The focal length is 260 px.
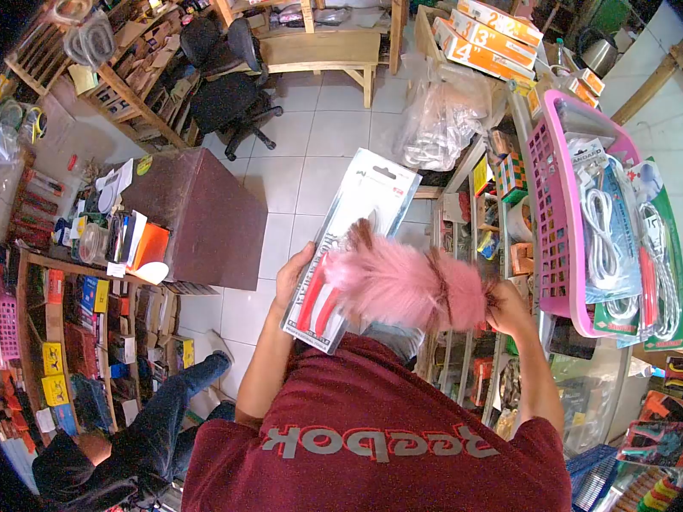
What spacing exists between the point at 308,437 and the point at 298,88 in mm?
2210

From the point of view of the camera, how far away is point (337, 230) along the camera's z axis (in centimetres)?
30.1

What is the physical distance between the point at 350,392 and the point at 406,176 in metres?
0.266

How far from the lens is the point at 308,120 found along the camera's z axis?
175.1 centimetres

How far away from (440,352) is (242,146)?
5.895ft

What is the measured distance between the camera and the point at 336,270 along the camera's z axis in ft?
0.864

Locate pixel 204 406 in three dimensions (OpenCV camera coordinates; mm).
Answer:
(-967, 1042, 1418)

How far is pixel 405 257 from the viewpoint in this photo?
28.7 centimetres

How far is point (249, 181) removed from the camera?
1.670m

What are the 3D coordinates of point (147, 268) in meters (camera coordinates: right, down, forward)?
(-0.639, 0.041, 0.683)

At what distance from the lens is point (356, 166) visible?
0.950 feet

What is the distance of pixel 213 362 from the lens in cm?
127.8

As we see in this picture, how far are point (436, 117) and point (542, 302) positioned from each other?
1.791 feet

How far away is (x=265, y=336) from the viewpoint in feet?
1.164

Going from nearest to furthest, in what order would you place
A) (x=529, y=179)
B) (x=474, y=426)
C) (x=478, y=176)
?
(x=474, y=426), (x=529, y=179), (x=478, y=176)

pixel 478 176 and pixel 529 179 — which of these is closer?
pixel 529 179

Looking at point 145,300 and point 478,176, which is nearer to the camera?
point 478,176

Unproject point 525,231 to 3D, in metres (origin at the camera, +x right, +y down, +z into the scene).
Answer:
(0.458, -0.062, 0.535)

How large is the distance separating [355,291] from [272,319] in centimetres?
15.7

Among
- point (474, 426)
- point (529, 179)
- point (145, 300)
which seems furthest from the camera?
point (145, 300)

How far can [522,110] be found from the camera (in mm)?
415

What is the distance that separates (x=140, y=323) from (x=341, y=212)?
1.788 m
